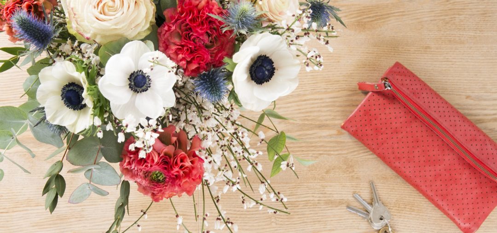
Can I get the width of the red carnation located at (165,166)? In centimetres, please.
8.5cm
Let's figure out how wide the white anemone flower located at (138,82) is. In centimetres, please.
7.4cm
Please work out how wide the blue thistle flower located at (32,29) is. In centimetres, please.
2.5cm
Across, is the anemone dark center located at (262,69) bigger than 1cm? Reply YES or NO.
YES
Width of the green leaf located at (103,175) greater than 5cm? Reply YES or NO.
NO
